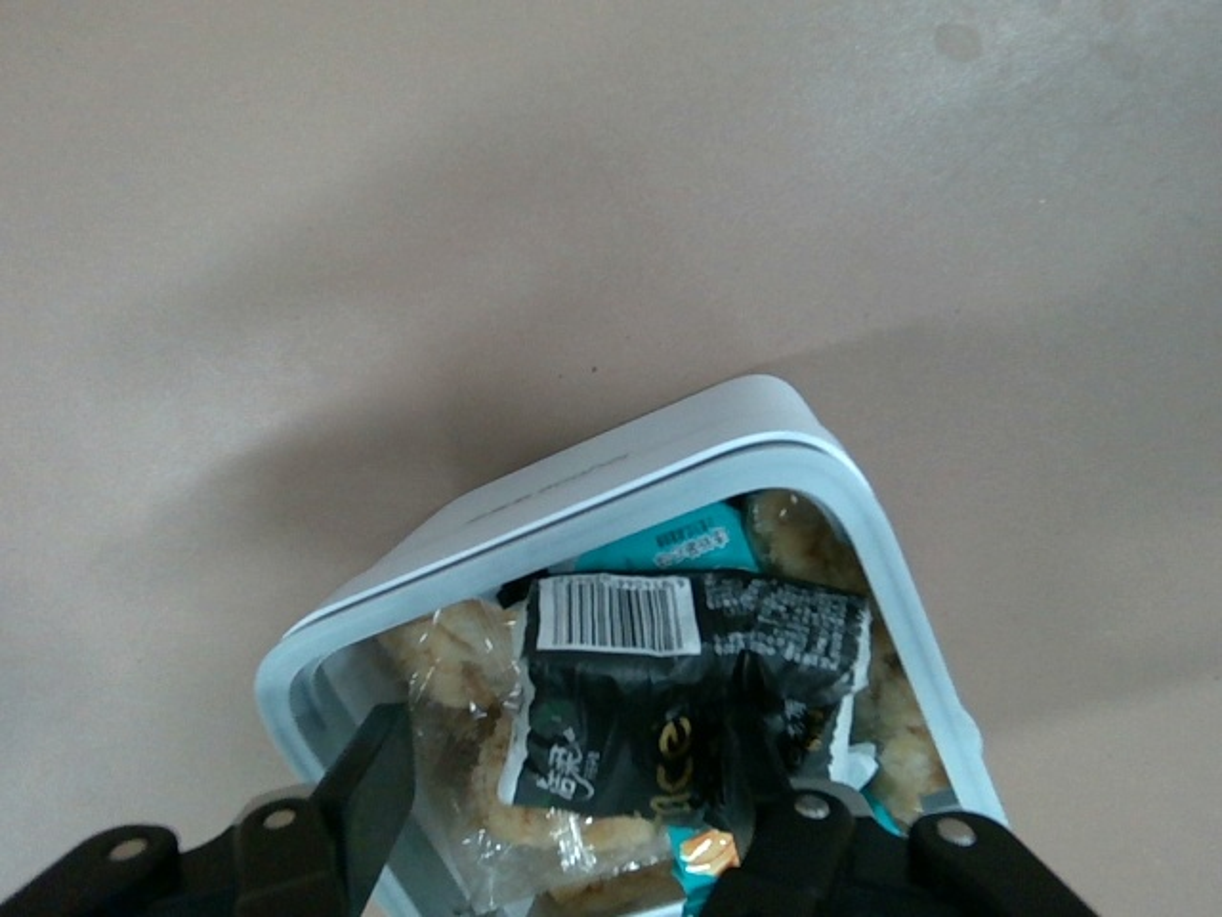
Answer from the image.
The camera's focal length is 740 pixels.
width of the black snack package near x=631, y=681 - 6.6 cm
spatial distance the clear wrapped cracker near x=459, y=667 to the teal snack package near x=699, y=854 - 7.6 cm
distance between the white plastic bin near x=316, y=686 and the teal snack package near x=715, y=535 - 10.2 cm
